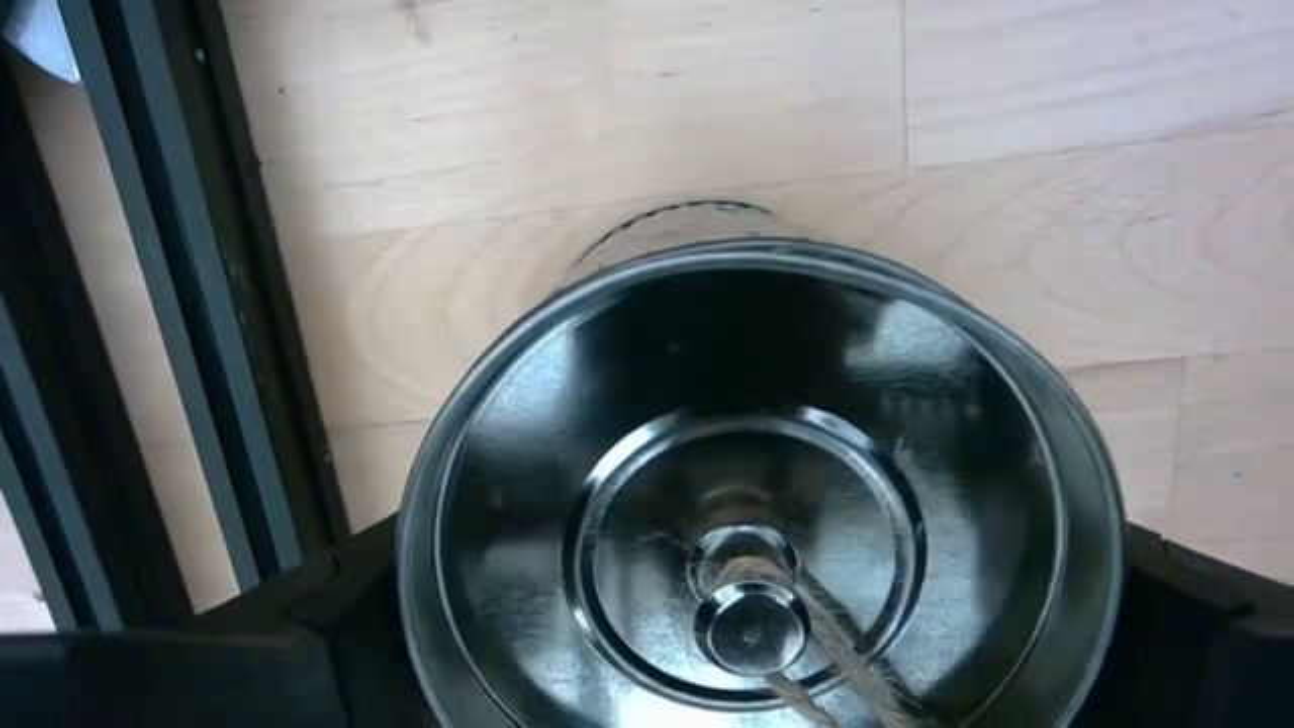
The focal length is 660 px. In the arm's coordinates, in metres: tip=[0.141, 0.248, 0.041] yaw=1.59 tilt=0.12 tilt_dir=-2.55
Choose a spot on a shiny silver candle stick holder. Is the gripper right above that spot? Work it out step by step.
Shiny silver candle stick holder: pixel (759, 486)
Going straight down, the gripper lands at: (712, 484)
Gap right in the picture ≈ 0.003 m
Gap up in the picture ≈ 0.017 m
Picture right, in the arm's axes = (cos(yaw), sin(yaw)) = (cos(1.59), sin(1.59)) = (-0.019, 1.000)
Picture up, in the arm's axes = (-sin(yaw), cos(yaw)) = (-1.000, -0.019)
Move = gap right * picture right + gap up * picture up = 0.003 * (-0.019, 1.000) + 0.017 * (-1.000, -0.019) = (-0.017, 0.003) m
New position = tip + move = (0.141, 0.248) + (-0.017, 0.003) = (0.124, 0.251) m
Distance to move = sqrt((-0.017)^2 + 0.003^2) = 0.017 m
Lined up (within 0.02 m)? 0.017 < 0.02, so yes
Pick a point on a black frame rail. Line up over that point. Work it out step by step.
Black frame rail: pixel (164, 304)
Going straight down, the gripper lands at: (712, 484)
Gap right in the picture ≈ -0.118 m
Gap up in the picture ≈ 0.026 m
Picture right, in the arm's axes = (cos(yaw), sin(yaw)) = (cos(1.59), sin(1.59)) = (-0.019, 1.000)
Picture up, in the arm's axes = (-sin(yaw), cos(yaw)) = (-1.000, -0.019)
Move = gap right * picture right + gap up * picture up = -0.118 * (-0.019, 1.000) + 0.026 * (-1.000, -0.019) = (-0.024, -0.118) m
New position = tip + move = (0.141, 0.248) + (-0.024, -0.118) = (0.117, 0.130) m
Distance to move = sqrt((-0.024)^2 + (-0.118)^2) = 0.120 m
Lined up before moving (within 0.02 m)? 0.120 >= 0.02, so no
